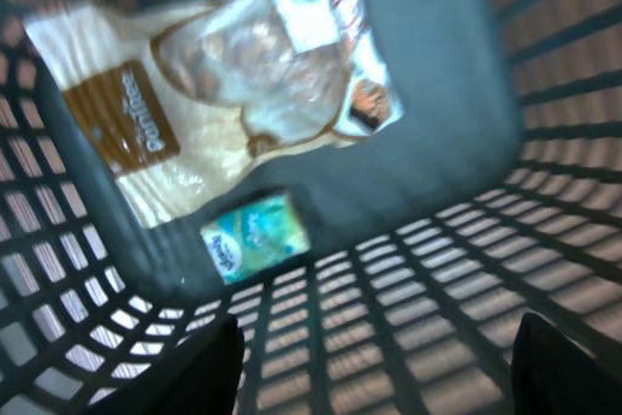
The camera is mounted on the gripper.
- the teal pack @ (256,237) to the tan snack bag @ (202,90) dist: 4.6 in
- the teal pack grasp width: 2.9 in
- range to the teal pack: 12.1 in
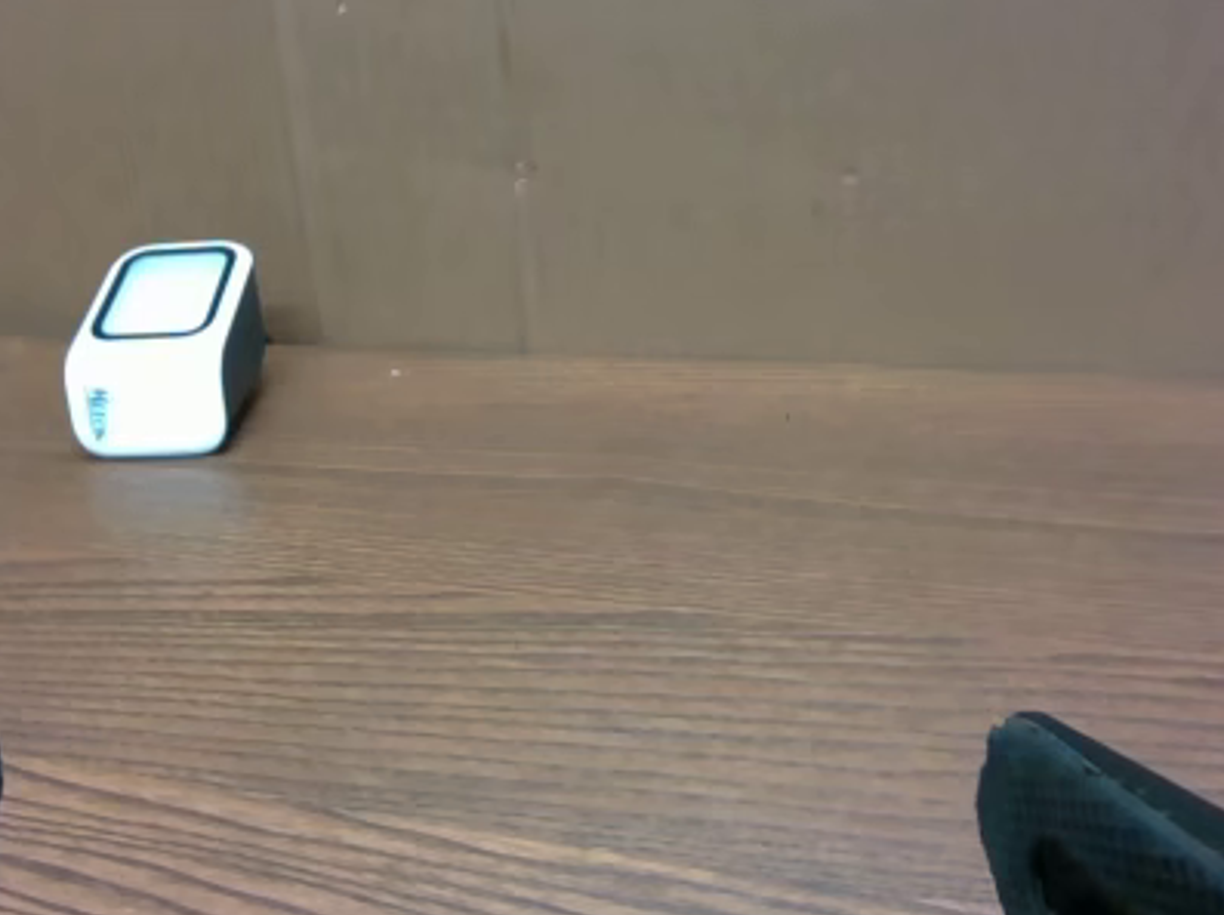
- the scanner grasp width: 4.2 in
- range to the scanner: 21.3 in
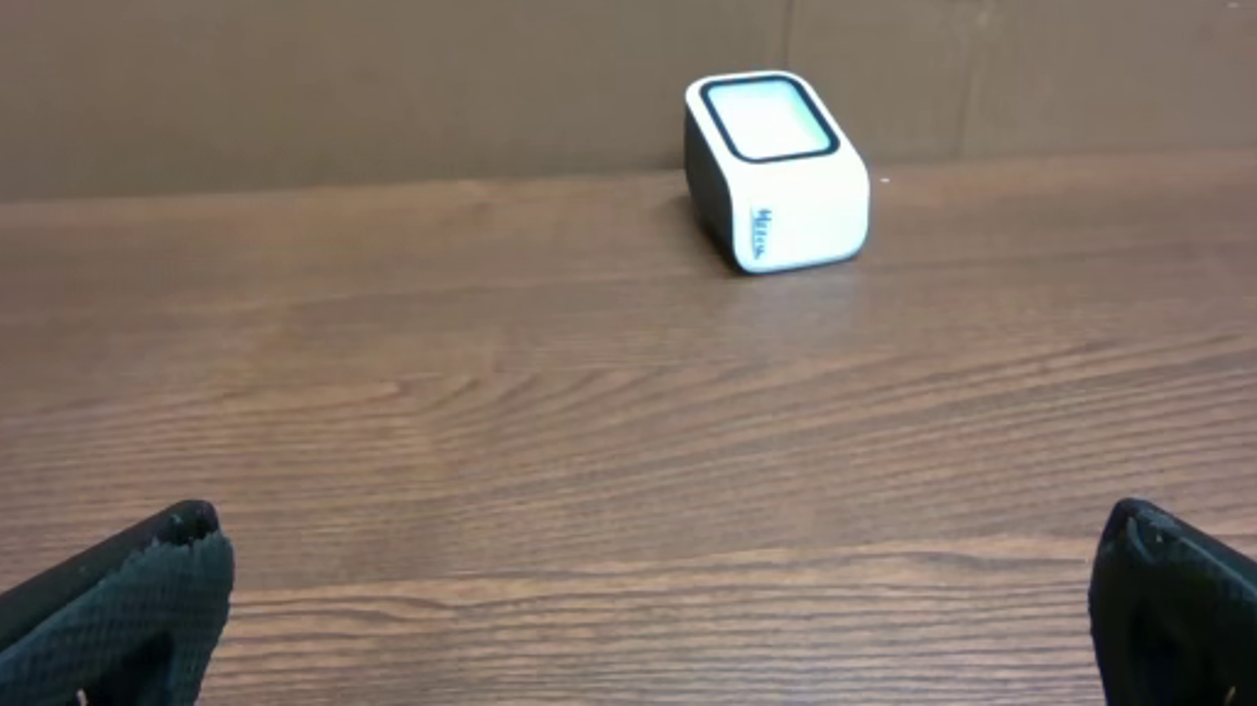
- range to the scanner: 18.3 in
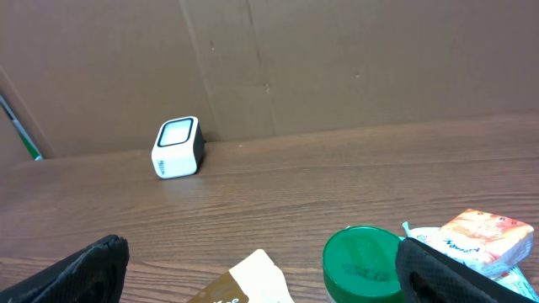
- range to the scanner: 21.5 in
